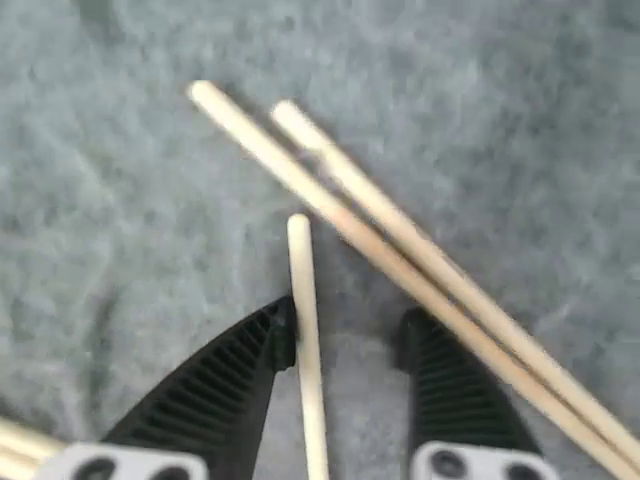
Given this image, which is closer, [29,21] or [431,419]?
[431,419]

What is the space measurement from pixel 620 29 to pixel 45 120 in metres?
0.15

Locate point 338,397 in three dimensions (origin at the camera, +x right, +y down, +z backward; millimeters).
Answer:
(2, 44, -125)

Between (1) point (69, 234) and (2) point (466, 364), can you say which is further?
(1) point (69, 234)

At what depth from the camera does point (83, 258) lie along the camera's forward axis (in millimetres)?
123

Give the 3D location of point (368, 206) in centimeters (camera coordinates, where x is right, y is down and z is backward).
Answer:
(1.0, -0.9, -11.6)

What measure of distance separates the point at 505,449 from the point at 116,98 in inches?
4.75

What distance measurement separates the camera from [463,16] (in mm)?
111

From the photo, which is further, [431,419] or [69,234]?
[69,234]

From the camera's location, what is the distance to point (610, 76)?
0.370ft

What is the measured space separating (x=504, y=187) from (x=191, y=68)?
0.09m

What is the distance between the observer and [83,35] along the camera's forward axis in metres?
0.12

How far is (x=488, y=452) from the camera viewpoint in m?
0.08

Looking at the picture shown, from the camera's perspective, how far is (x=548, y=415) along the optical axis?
125 mm

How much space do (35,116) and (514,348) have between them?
142 millimetres

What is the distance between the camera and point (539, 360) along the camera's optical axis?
122 millimetres

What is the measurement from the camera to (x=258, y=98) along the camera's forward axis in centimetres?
11.5

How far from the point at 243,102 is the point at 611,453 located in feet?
0.46

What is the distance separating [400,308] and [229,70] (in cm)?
7.6

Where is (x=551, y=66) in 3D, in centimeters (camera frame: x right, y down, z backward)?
(5.5, -4.3, -11.3)

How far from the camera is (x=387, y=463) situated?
0.13 metres
